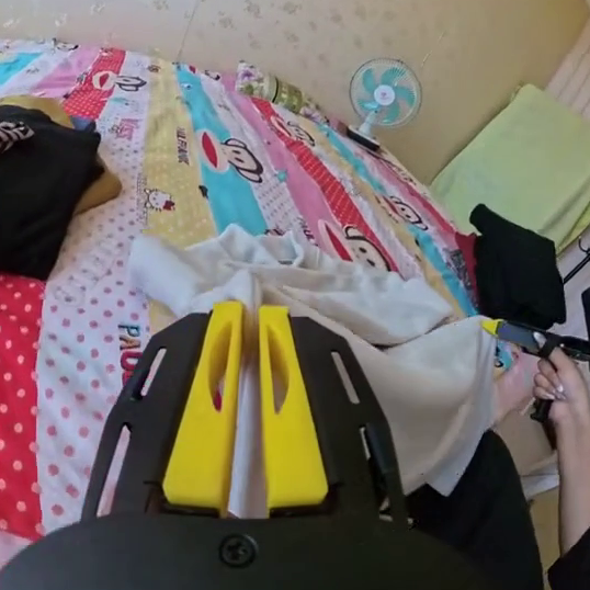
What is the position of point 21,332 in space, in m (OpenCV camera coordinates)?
(-0.261, 0.034, 0.221)

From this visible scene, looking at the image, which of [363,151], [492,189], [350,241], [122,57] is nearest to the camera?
[350,241]

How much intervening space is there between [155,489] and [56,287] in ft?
1.06

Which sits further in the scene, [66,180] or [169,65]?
[169,65]

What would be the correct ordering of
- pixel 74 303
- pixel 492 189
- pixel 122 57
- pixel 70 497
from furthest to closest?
pixel 492 189 > pixel 122 57 > pixel 74 303 > pixel 70 497

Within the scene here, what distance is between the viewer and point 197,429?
2.75 inches

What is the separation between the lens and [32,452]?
167mm

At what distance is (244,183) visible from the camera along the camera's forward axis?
0.62m

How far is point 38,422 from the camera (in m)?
0.18

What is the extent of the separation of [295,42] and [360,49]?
36.4 centimetres

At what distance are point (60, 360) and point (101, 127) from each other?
0.54m

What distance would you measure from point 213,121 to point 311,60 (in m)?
0.96

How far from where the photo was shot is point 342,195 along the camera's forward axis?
0.84m

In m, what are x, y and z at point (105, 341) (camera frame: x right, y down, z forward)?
(-0.185, 0.045, 0.265)

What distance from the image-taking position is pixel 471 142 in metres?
2.10

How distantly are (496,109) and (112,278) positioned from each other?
108.37 inches

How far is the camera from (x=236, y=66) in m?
1.26

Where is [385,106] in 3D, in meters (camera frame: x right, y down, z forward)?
(0.486, -0.960, 1.406)

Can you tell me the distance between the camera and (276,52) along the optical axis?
4.135 feet

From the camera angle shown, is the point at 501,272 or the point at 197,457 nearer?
the point at 197,457

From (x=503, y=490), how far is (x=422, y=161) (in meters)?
2.28

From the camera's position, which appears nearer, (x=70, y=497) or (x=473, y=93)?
(x=70, y=497)

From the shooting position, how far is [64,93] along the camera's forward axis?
0.56m
